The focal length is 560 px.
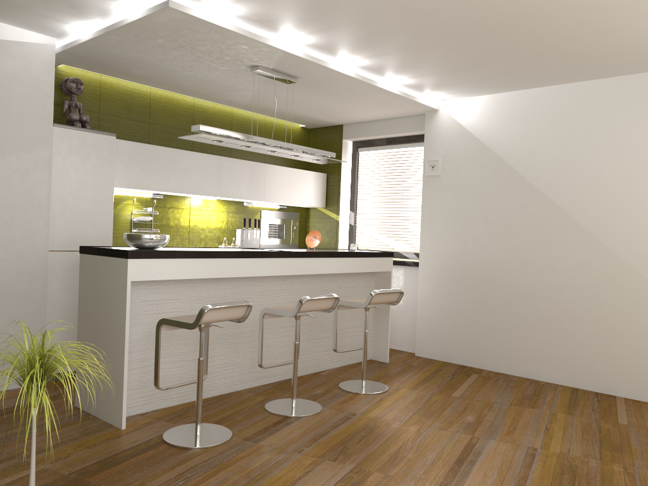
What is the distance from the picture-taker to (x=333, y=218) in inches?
279

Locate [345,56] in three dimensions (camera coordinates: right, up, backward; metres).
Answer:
(0.17, 1.53, -4.60)

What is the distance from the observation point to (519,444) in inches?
140

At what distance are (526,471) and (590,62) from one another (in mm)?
3215

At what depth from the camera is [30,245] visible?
4.37 m

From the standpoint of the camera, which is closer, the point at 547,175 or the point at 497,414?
the point at 497,414

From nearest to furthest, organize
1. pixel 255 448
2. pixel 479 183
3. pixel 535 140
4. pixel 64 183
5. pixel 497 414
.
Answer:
pixel 255 448
pixel 497 414
pixel 64 183
pixel 535 140
pixel 479 183

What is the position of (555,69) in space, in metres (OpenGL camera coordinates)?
(1.96, 1.46, -4.74)

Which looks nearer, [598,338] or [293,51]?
[293,51]

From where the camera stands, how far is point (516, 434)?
3749 millimetres

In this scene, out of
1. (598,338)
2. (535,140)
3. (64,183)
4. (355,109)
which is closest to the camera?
(64,183)

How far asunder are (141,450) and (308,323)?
2152mm

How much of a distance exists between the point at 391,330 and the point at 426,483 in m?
3.56

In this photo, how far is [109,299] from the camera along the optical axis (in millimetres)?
3672

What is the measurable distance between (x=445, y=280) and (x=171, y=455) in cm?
358

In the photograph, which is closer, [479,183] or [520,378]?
[520,378]

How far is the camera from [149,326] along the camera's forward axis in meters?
3.89

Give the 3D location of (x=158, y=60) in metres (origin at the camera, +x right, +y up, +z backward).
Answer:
(-1.37, 1.51, -4.64)

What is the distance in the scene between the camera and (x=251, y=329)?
4599mm

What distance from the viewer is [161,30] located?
3.94 metres

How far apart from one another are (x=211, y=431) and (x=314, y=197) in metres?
3.93

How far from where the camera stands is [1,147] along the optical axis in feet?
13.7

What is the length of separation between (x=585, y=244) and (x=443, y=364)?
71.8 inches
